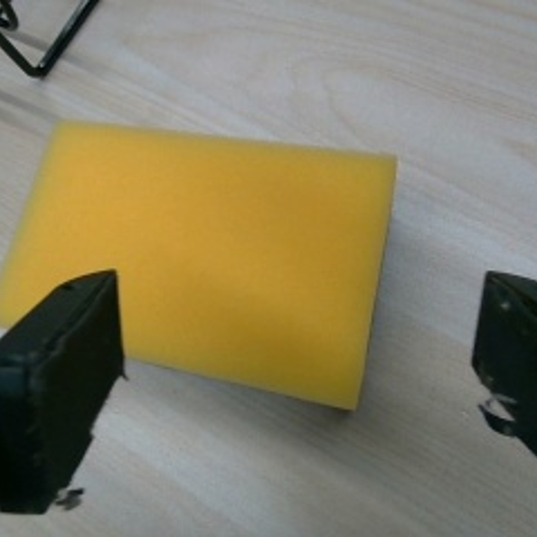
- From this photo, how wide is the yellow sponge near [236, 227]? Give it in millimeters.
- Approx. 65 millimeters.
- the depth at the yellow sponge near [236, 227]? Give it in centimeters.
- Approx. 13.5 centimeters.
